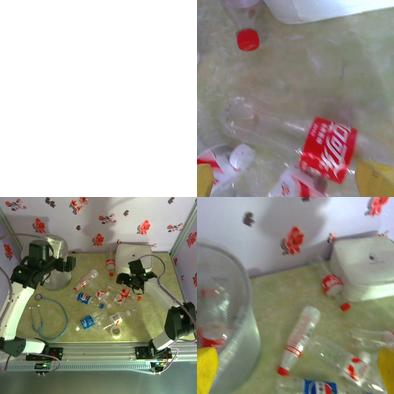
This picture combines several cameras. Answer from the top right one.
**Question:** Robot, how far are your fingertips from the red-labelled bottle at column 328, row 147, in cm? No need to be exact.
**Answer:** 8 cm

